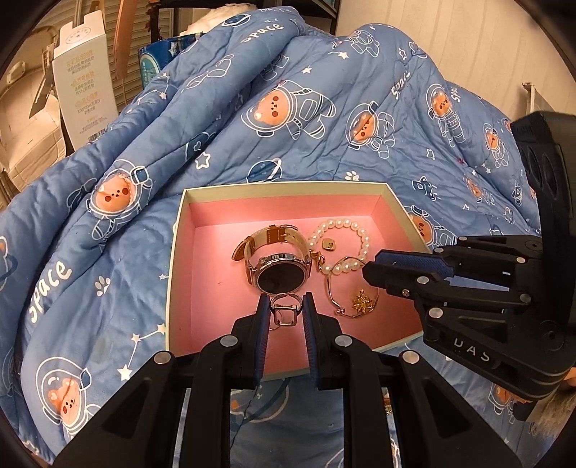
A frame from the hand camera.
**Question:** How far does the camera sit from the pendant located at (361, 304)? Reply in plain English.
**Answer:** That's 6.9 inches.

**Question:** Determine whether the surface at (474, 216) or the blue astronaut-bear quilt located at (288, 108) is closer to the camera. Reply in plain English.
**Answer:** the blue astronaut-bear quilt located at (288, 108)

**Question:** For this image, is the pink-lined box located at (187, 252) less than 3 inches away from the camera? (Y/N)
**Answer:** N.

**Question:** Range to the small gold charm located at (328, 245)? Reply in plain English.
**Answer:** 8.2 inches.

**Question:** is the surface at (249, 124) nearer to camera compared to the watch located at (279, 266)
(Y/N)
**Answer:** N.

**Question:** depth of the surface at (248, 175)
Reply in plain English.
**Answer:** About 10.3 inches.

**Question:** Measure how far the surface at (249, 124) and the small gold charm located at (328, 245) are from each other. Reply in plain English.
**Answer:** 6.4 inches or so.

**Question:** Okay, the surface at (412, 101) versus the surface at (306, 98): which one's closer to the camera? Reply in plain English.
**Answer:** Should be the surface at (306, 98).

